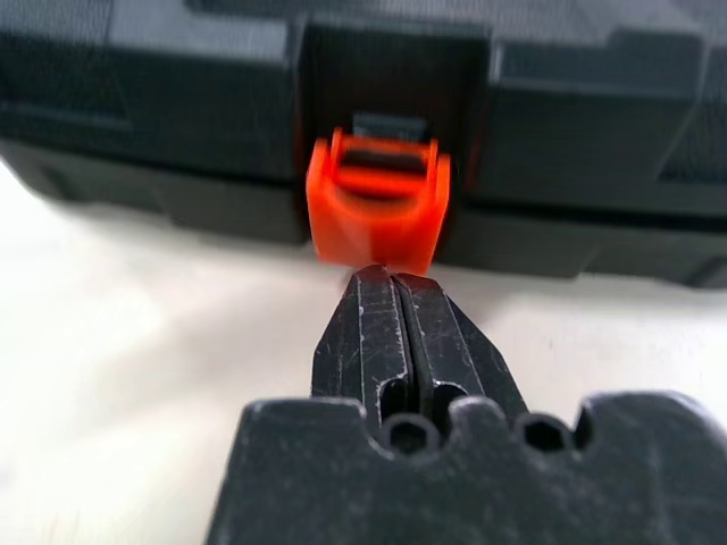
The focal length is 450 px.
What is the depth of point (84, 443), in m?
0.100
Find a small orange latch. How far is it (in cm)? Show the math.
Pixel: (377, 192)
Edge pixels: (307, 192), (446, 210)
Apparent span = √((446 - 307)² + (210 - 192)²) = 140 px
True span ≈ 2.8 cm
Distance from the camera = focal length · true span / apparent span = 450 · 2.8 / 140 = 9.0 cm
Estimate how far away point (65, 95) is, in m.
0.093
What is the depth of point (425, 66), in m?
0.083
